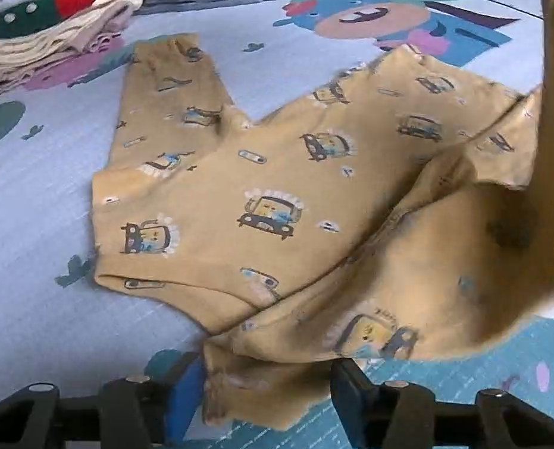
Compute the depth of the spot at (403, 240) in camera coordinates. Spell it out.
one hundred ninety-four millimetres
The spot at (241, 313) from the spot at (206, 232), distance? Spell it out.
fifty-nine millimetres
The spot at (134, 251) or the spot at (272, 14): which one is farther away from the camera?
the spot at (272, 14)
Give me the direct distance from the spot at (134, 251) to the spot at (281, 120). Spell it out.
one hundred forty-three millimetres
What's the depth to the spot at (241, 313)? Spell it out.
two hundred seven millimetres
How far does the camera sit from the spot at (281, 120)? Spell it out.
three hundred thirteen millimetres
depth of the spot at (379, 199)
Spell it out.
two hundred fifty-two millimetres
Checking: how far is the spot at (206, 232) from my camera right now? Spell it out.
two hundred forty-six millimetres
